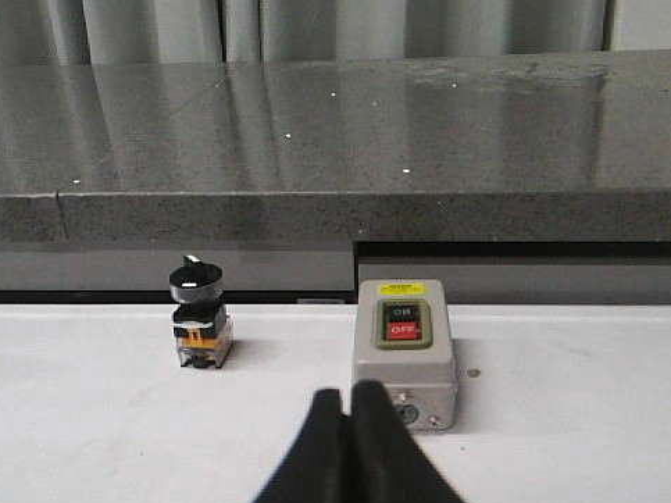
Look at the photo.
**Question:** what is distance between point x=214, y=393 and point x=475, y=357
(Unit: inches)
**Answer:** About 6.9 in.

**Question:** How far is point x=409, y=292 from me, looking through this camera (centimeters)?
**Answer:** About 44.5 cm.

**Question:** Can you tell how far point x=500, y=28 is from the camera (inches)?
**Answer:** About 41.3 in.

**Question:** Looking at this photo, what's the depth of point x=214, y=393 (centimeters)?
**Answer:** About 44.2 cm.

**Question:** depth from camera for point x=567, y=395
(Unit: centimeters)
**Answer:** About 42.4 cm.

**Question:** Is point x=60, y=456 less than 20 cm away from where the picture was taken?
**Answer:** No.

